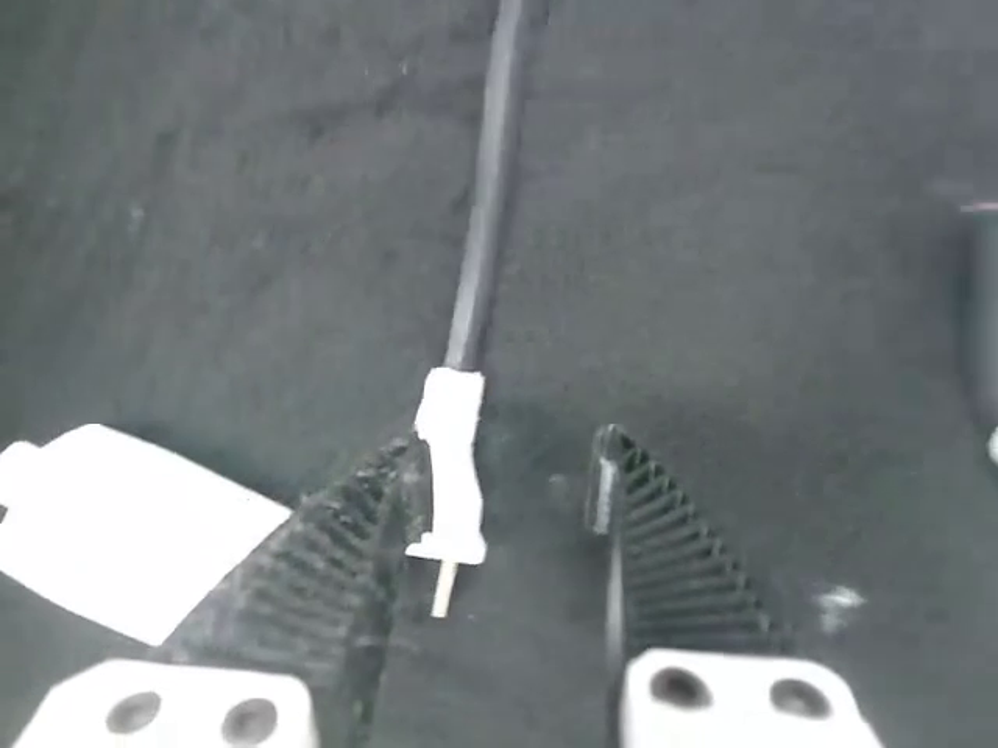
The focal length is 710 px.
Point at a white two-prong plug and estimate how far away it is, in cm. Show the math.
Position in the image: (452, 393)
Endpoints: (446, 368), (446, 614)
Span in the image = 614 - 368 = 246 px
Actual span ≈ 5.6 cm
Depth = focal length × actual span / span in the image = 710 × 5.6 / 246 = 16.2 cm
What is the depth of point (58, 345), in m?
0.14
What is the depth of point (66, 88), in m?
0.14
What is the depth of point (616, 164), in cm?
14.9
